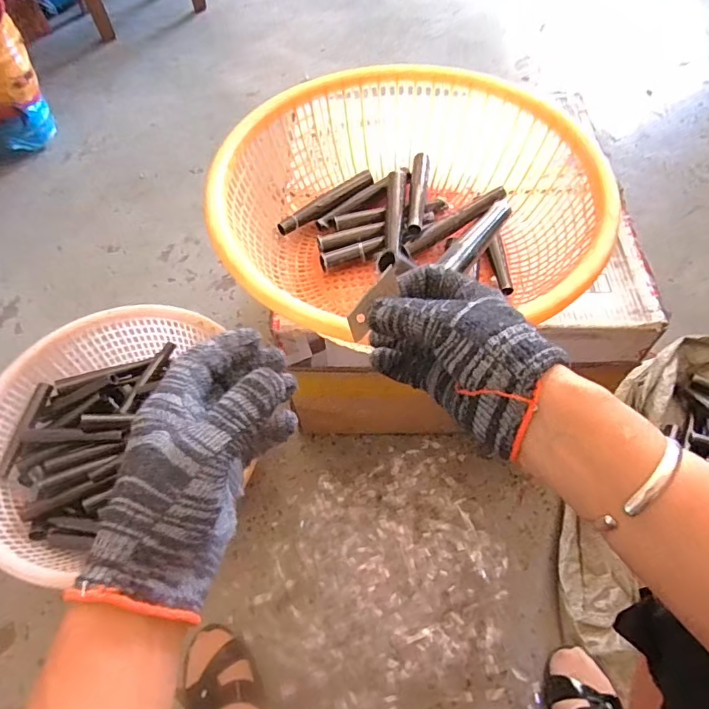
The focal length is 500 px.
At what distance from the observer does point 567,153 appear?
0.555 metres

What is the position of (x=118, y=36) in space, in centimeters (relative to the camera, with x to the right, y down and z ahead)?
(-65.7, -88.6, 139.0)

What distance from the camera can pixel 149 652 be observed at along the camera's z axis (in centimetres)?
22.1

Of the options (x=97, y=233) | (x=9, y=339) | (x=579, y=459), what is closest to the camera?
(x=579, y=459)

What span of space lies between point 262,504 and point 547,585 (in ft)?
1.375

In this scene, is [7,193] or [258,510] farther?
[7,193]

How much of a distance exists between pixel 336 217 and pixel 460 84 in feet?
0.722

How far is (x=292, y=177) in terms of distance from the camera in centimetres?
63.8

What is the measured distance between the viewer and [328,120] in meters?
0.628

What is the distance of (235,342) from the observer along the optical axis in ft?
0.999

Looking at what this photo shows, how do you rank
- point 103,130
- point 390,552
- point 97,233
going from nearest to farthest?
point 390,552 < point 97,233 < point 103,130

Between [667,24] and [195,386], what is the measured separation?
5.782 feet

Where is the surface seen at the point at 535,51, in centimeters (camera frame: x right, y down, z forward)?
(48.0, -80.3, 132.1)

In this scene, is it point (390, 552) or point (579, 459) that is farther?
point (390, 552)

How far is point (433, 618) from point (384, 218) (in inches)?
19.97

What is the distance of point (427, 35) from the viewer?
1347mm

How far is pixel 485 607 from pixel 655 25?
1.606 metres

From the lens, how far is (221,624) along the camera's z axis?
66.8cm

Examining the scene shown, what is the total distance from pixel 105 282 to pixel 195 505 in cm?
89.7

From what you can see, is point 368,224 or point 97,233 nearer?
point 368,224

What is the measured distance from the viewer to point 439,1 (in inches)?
58.56

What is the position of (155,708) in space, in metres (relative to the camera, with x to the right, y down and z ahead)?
(-0.087, 0.155, 0.218)

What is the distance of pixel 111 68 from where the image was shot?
133.0cm
